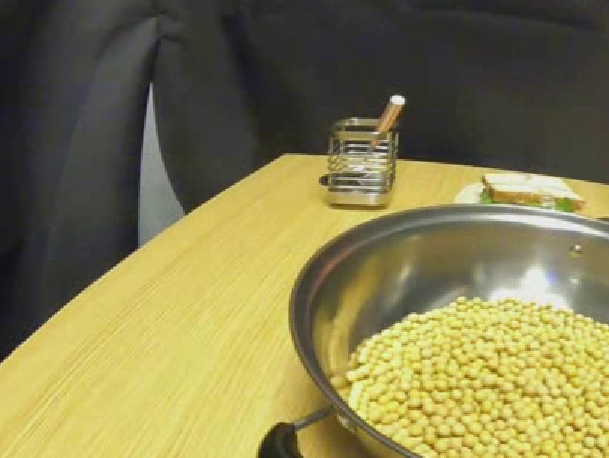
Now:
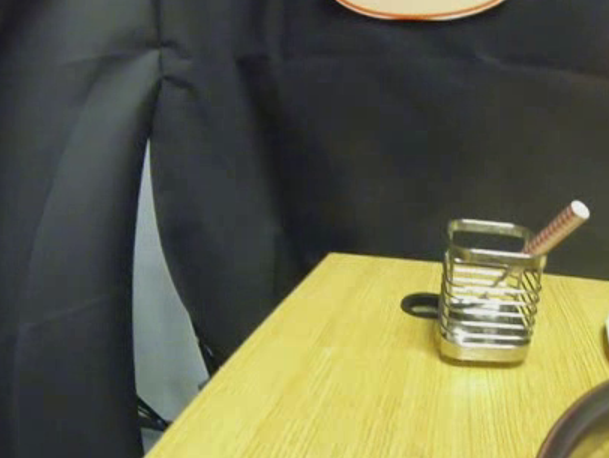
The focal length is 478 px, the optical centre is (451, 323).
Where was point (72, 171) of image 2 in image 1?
[95, 111]
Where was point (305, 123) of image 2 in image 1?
[269, 64]
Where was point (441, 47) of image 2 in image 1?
[369, 1]
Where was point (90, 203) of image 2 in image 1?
[109, 132]
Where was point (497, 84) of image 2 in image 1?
[411, 26]
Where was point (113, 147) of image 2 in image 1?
[123, 90]
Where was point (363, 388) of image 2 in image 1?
[265, 223]
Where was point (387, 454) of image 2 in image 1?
[262, 249]
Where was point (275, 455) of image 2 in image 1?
[202, 250]
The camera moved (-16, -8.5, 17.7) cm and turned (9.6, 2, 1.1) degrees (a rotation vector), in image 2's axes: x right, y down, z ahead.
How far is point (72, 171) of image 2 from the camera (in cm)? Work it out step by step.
Same point in image 1: (95, 111)
Lens distortion: too large to triangulate
Depth by eye ≈ 41.8 cm
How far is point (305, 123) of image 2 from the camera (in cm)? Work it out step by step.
Same point in image 1: (269, 64)
Lens distortion: too large to triangulate
Depth by eye ≈ 60.9 cm
